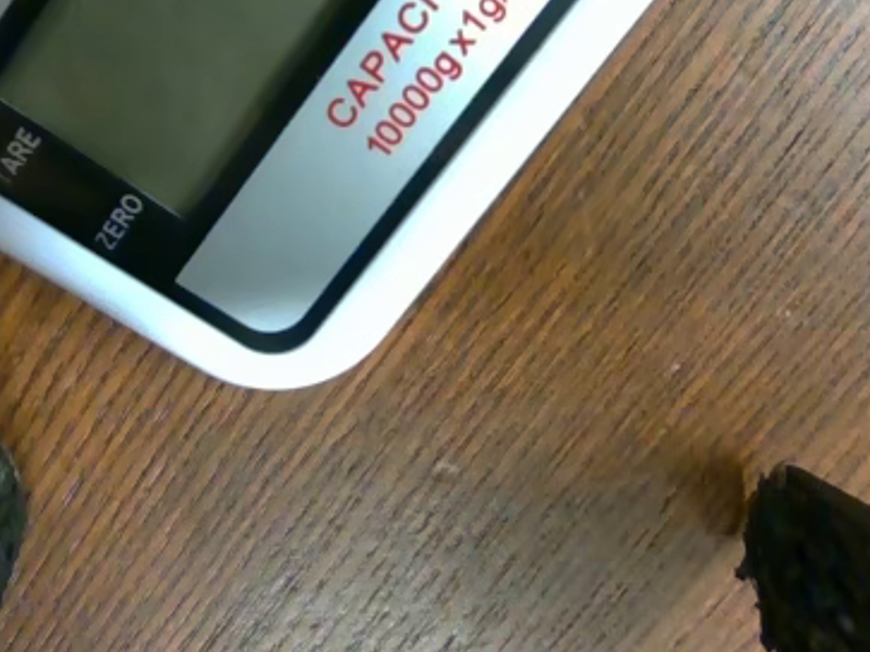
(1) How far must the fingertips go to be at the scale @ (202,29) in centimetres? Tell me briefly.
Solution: roughly 6.0 cm
